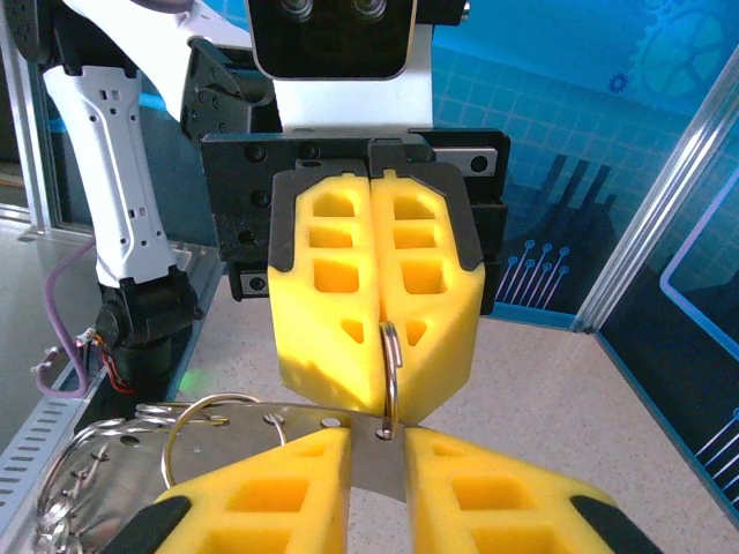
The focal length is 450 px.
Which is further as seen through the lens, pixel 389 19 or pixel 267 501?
pixel 389 19

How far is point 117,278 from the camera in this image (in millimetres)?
425

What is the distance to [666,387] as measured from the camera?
29.42 inches

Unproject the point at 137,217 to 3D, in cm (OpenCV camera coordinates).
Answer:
(-22.0, -6.1, 42.4)

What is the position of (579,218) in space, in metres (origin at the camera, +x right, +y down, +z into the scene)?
(0.382, -0.116, 0.828)

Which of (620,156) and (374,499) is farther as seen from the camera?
(620,156)

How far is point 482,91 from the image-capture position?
697mm

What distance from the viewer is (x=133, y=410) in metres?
0.49

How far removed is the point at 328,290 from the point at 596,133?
78.4 cm

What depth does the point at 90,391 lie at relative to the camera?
1.634ft

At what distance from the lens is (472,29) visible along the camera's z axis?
649 mm

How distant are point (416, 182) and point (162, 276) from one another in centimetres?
40.2

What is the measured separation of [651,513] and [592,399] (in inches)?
7.32

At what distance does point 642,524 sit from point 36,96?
3.236 ft

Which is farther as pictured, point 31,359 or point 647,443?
point 647,443

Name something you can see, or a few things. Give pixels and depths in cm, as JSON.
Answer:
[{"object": "grey metal plate", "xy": [303, 424], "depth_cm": 9.2}]

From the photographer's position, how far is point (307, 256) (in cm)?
10.4

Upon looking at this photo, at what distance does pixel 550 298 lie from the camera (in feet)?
3.03
